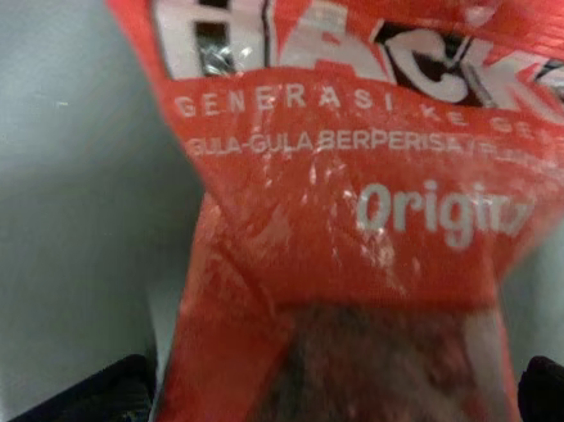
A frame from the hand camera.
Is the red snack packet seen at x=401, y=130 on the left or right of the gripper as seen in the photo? right
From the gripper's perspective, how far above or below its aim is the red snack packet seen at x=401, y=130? Offset is 2.0 inches up.
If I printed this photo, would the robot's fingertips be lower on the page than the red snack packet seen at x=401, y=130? Yes.
